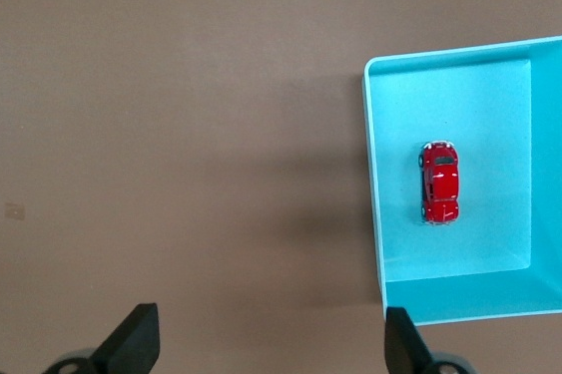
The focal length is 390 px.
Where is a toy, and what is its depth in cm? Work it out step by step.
Pixel: (439, 157)
Edge pixels: (437, 141), (441, 223)
Apparent span = √((441 - 437)² + (223 - 141)²) = 82 px
Real span ≈ 11.0 cm
Distance = focal length · real span / apparent span = 390 · 11.0 / 82 = 52.3 cm
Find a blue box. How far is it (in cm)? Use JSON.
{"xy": [510, 104], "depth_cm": 51.1}
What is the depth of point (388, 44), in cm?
50.4
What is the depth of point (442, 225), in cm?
54.6
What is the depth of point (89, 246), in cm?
56.9
